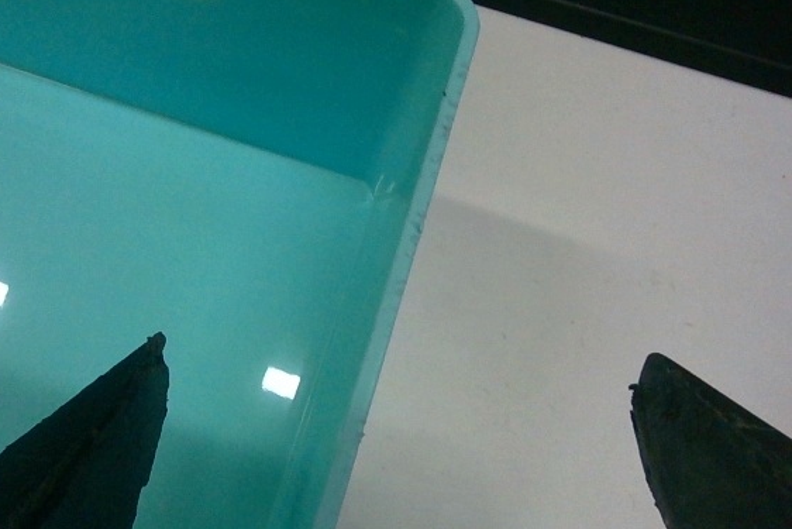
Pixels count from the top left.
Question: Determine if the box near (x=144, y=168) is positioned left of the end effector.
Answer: Yes

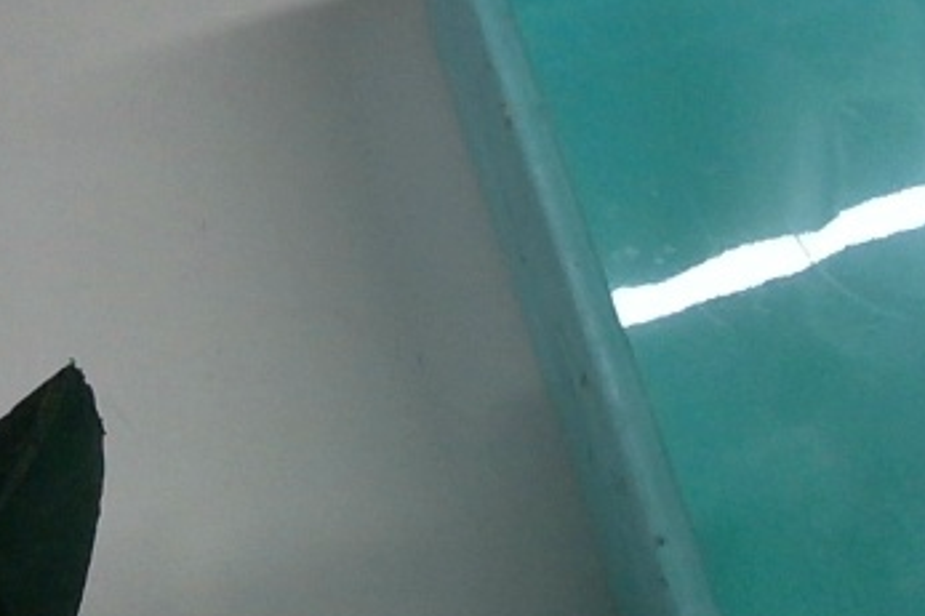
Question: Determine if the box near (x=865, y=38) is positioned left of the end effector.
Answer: No

